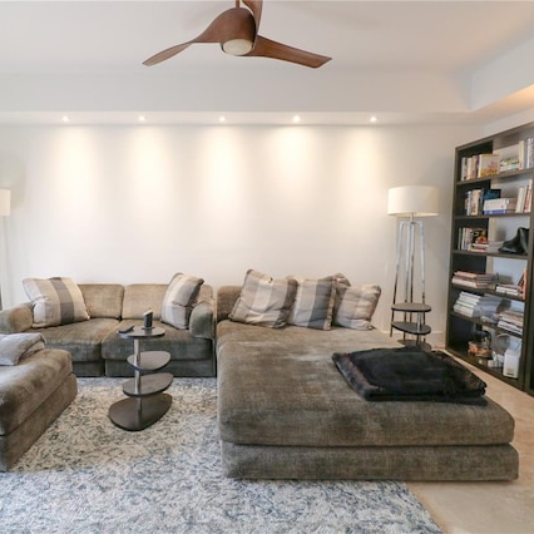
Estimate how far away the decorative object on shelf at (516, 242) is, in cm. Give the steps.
Opposite edges: (498, 249), (527, 249)
True span ≈ 24.3 cm
Span in pixels = 527 − 498 = 29 px
Focal length ≈ 360 px
Depth = focal length × true span / span in pixels = 360 × 24.3 / 29 = 301.7 cm
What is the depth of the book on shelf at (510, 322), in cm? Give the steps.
Opposite edges: (510, 309), (510, 333)
True span ≈ 20.7 cm
Span in pixels = 333 − 309 = 24 px
Depth = focal length × true span / span in pixels = 360 × 20.7 / 24 = 310.5 cm
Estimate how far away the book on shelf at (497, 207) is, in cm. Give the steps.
Opposite edges: (482, 207), (515, 205)
True span ≈ 29.2 cm
Span in pixels = √((515 − 482)² + (207 − 205)²) = 33 px
Depth = focal length × true span / span in pixels = 360 × 29.2 / 33 = 318.5 cm
